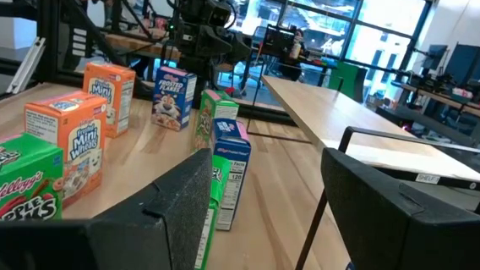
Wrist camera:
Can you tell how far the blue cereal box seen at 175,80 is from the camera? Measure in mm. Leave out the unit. 559
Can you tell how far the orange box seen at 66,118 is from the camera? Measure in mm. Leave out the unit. 277
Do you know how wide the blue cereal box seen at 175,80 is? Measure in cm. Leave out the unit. 8.0
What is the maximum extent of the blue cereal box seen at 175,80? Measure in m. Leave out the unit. 0.126
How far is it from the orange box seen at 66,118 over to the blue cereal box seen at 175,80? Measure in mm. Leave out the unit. 294
